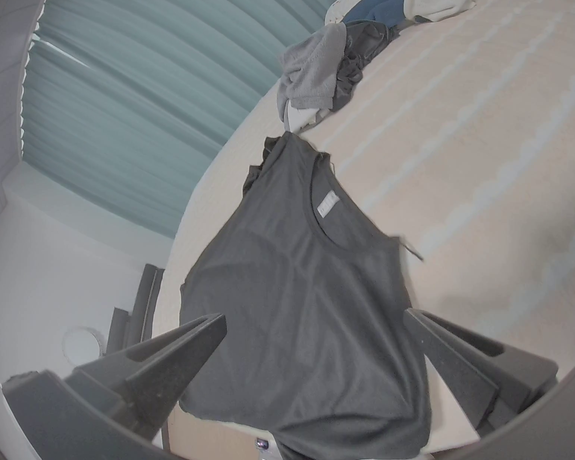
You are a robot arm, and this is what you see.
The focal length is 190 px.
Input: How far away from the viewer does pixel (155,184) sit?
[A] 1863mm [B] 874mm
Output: [A] 1863mm
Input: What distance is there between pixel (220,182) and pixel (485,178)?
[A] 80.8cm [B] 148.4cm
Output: [A] 80.8cm
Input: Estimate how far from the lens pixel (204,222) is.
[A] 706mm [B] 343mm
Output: [A] 706mm
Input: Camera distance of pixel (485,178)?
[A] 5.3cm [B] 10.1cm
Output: [B] 10.1cm
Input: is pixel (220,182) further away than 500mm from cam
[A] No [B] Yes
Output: [B] Yes
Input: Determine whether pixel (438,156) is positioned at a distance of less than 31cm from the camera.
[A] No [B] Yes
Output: [B] Yes
